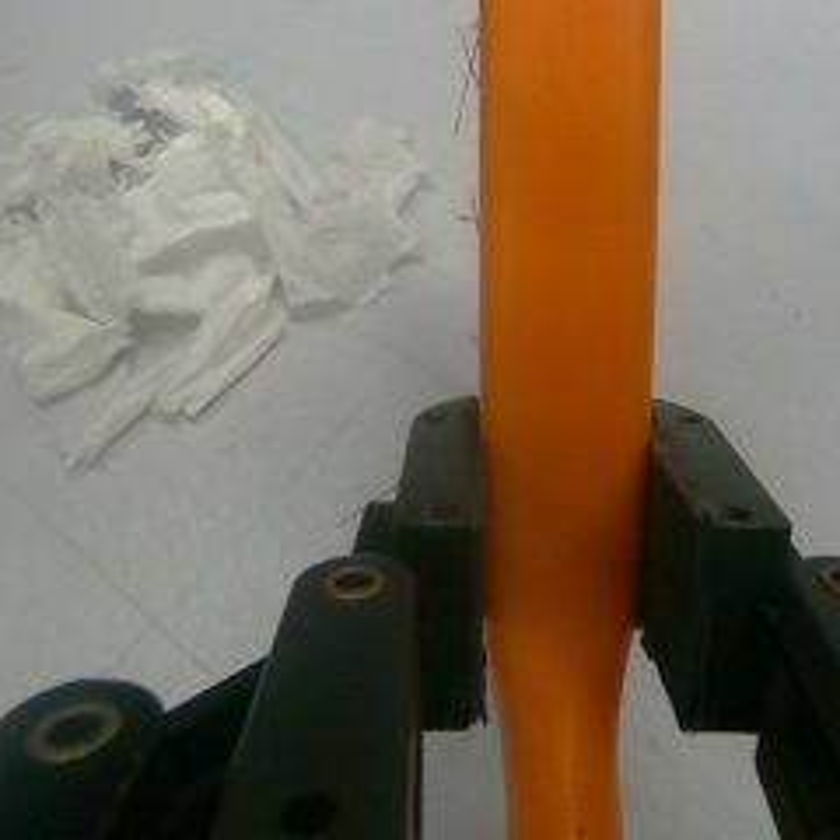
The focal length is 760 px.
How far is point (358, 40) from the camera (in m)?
0.298
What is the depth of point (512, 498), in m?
0.092
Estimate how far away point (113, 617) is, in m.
0.177
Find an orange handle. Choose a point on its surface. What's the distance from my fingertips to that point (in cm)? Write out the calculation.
Where the fingertips would meet: pixel (548, 463), depth ≈ 11.2 cm
Orange handle: pixel (565, 264), depth ≈ 8.8 cm
Ahead = object depth - fingertip depth = 8.8 - 11.2 = -2.4 cm
Right of the fingertips ≈ 0.0 cm
Down from the fingertips ≈ -2.4 cm
Straight-line distance = √(ahead² + right² + down²) = √((-2.4)² + 0.0² + (-2.4)²) = 3.4 cm
